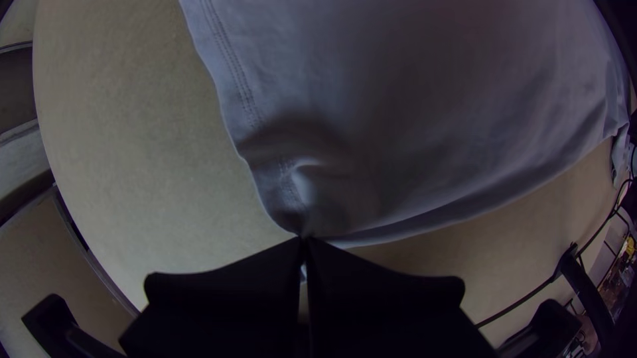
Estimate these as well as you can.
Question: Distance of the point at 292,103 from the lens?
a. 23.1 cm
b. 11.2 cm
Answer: b

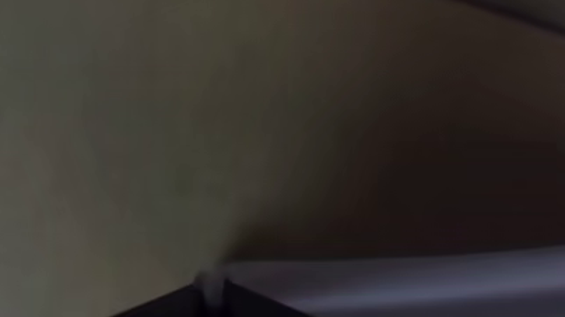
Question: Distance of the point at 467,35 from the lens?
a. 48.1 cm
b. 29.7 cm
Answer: b

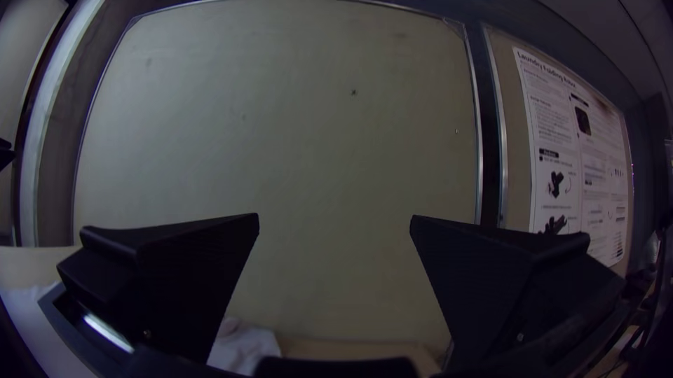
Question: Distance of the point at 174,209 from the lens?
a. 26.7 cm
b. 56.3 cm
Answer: b

